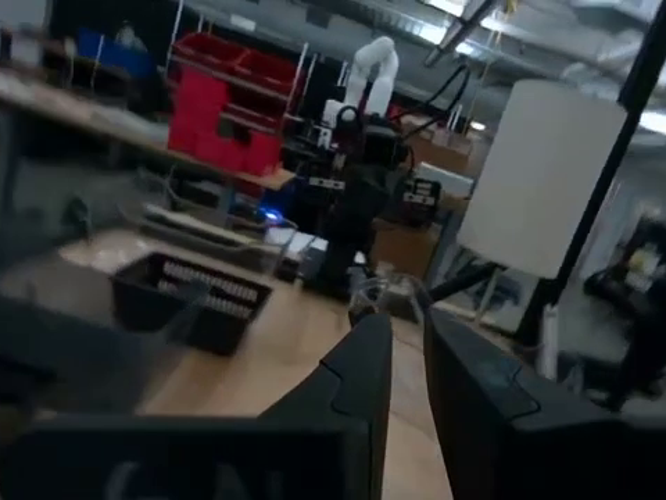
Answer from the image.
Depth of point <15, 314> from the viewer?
~0.32 m
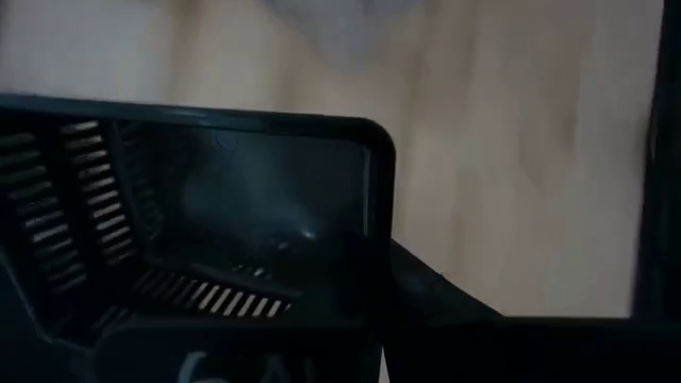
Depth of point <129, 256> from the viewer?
~0.22 m
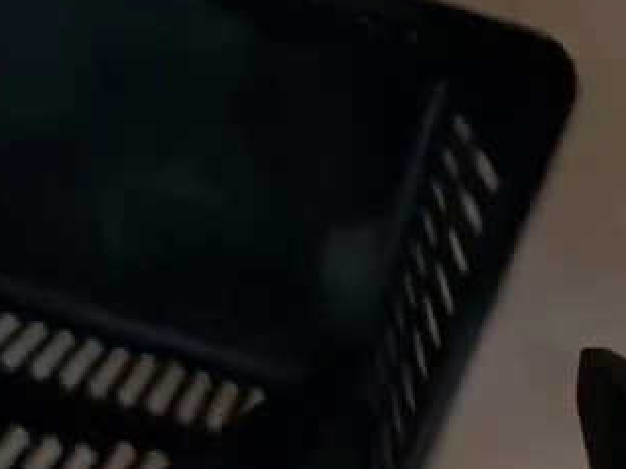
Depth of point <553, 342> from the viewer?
~0.15 m
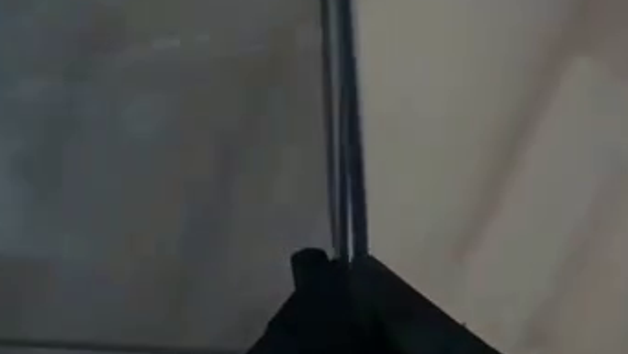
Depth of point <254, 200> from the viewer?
~0.29 m
